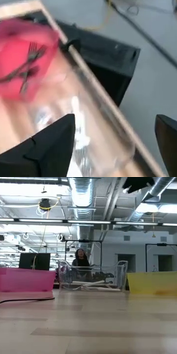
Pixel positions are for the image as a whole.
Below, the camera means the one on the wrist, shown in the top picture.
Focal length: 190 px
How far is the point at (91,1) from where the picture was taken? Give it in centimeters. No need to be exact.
241cm

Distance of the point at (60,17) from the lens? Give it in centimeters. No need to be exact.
214cm

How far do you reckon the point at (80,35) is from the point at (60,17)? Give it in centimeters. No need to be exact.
115cm

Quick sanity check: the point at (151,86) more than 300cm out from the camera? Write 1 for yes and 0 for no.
0

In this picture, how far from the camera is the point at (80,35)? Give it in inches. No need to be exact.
44in

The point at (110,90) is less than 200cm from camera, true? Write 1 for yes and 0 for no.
1

